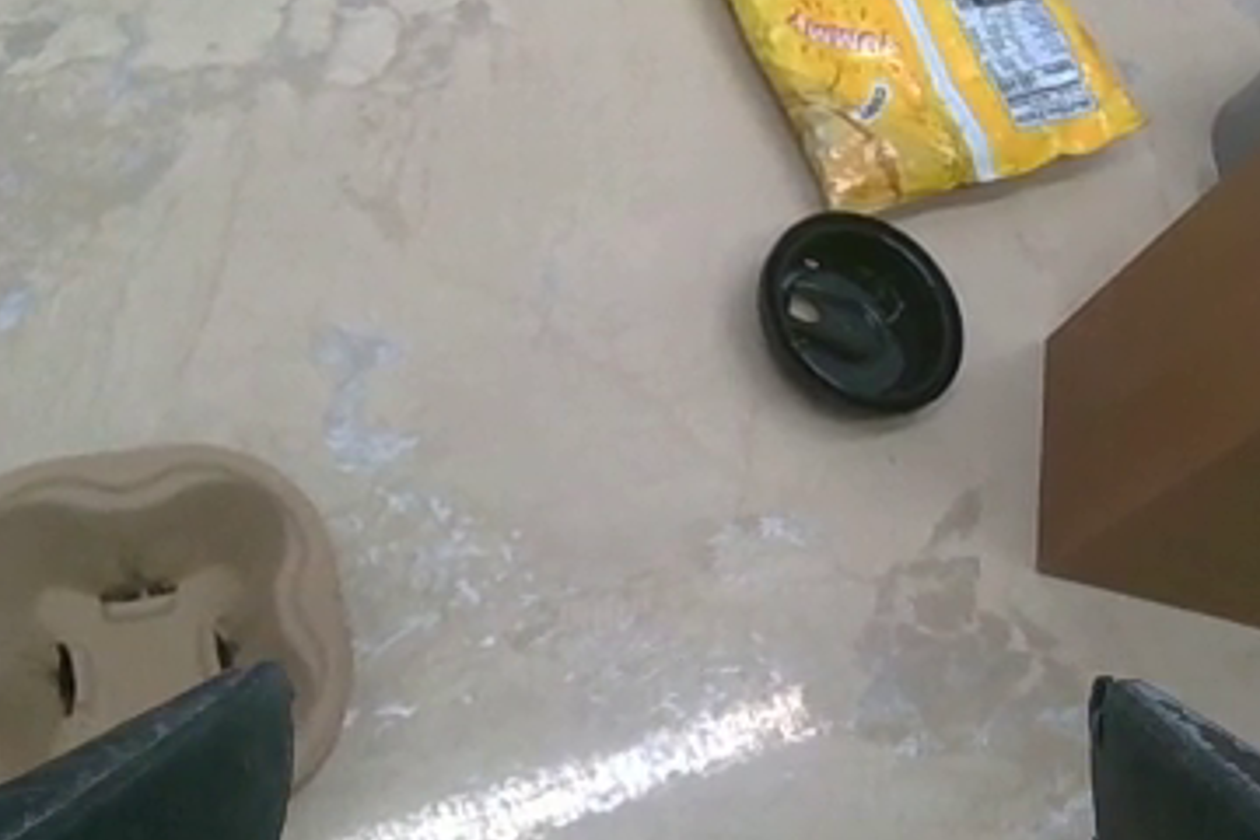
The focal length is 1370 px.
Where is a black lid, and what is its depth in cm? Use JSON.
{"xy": [855, 306], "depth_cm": 56.6}
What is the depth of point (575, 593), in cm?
48.9
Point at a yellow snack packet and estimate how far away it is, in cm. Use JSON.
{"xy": [932, 68], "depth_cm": 60.8}
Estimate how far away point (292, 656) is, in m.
0.38
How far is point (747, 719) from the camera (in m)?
0.49
